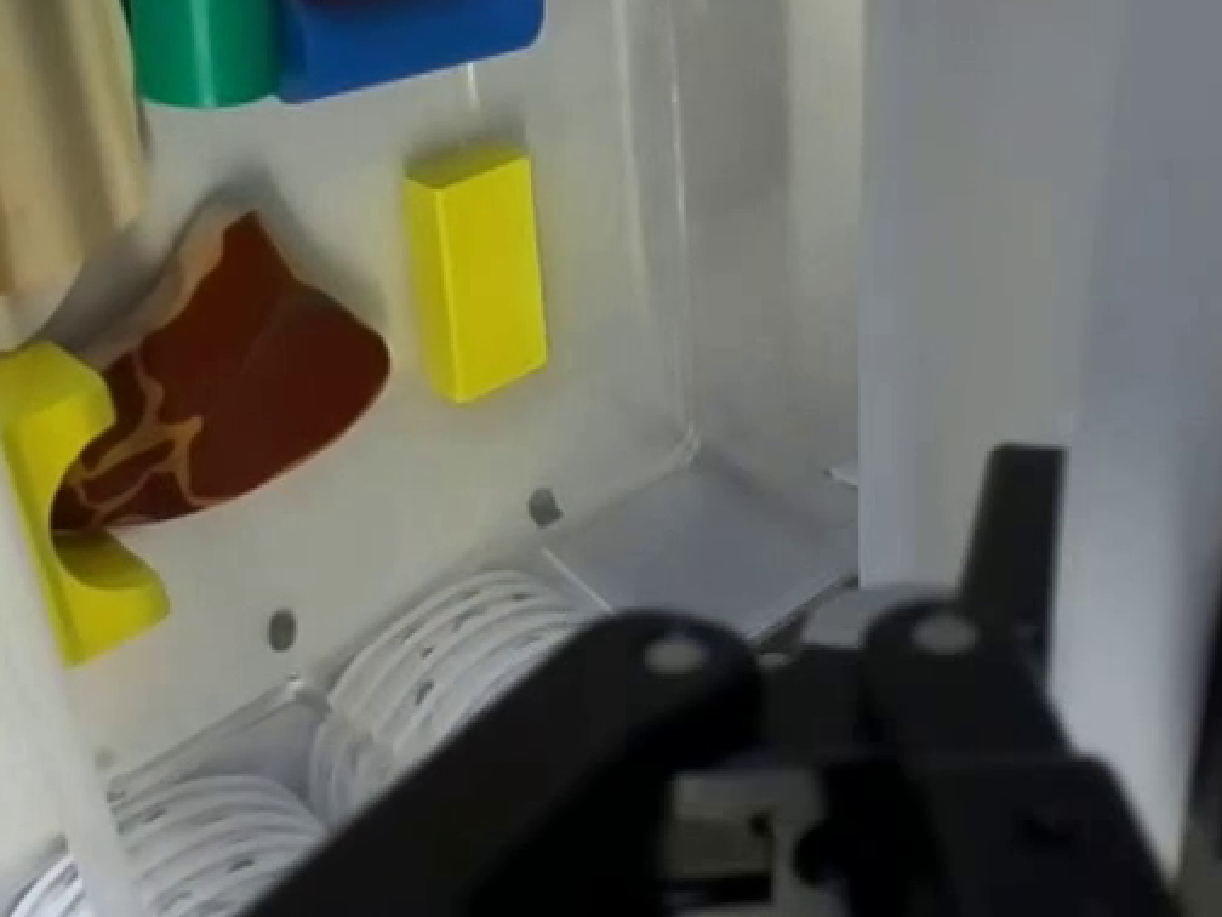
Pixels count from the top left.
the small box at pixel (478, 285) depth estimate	44.1 cm
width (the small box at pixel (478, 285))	3.3 cm
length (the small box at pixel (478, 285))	6.2 cm
